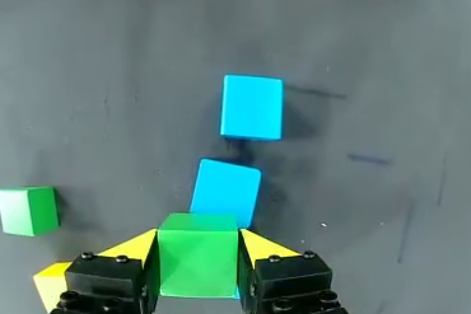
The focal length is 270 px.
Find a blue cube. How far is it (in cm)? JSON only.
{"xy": [252, 99], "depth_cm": 13.0}
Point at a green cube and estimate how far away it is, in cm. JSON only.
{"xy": [197, 243], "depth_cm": 9.3}
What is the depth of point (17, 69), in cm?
17.4
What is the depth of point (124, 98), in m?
0.165
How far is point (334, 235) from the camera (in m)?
0.149
